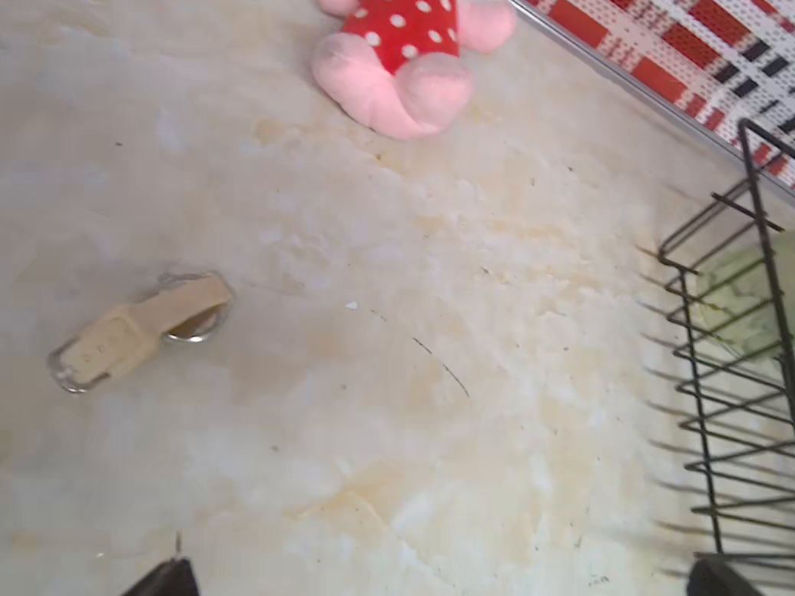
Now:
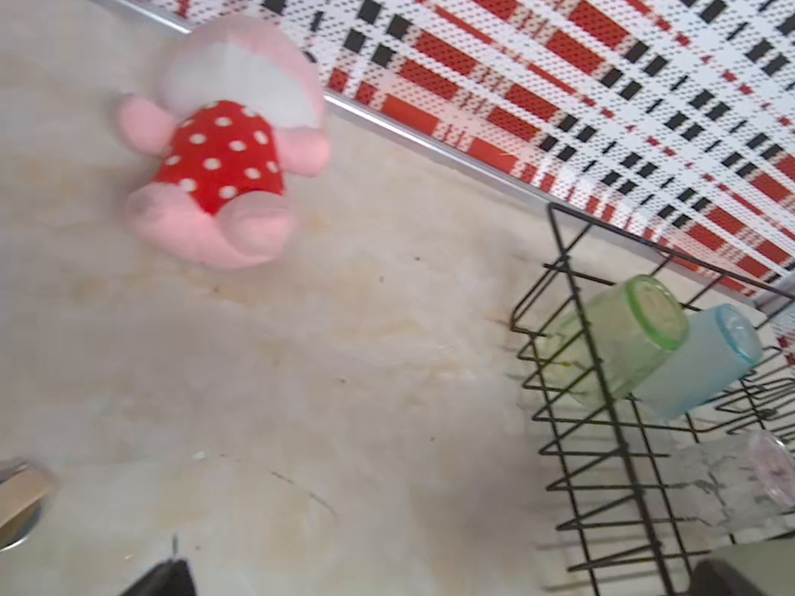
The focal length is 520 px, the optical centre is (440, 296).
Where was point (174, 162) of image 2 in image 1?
[362, 15]
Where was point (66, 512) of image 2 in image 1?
[239, 324]
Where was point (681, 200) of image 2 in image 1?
out of view
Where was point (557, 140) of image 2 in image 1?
[737, 71]
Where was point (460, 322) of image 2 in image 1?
[607, 241]
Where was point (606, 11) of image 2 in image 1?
out of view
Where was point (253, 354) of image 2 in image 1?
[406, 225]
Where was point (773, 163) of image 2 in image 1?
out of view
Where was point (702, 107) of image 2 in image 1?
out of view
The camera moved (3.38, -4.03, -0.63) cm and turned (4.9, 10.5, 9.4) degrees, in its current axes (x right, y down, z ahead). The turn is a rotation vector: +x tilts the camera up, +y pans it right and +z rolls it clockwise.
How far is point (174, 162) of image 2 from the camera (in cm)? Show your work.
Match in image 1: (362, 15)
Lens distortion: small, but non-square pixels can throw off triangulation
Depth by eye ≈ 30.9 cm
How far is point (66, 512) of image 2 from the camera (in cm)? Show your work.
Match in image 1: (239, 324)
Lens distortion: small, but non-square pixels can throw off triangulation
Depth by eye ≈ 24.5 cm
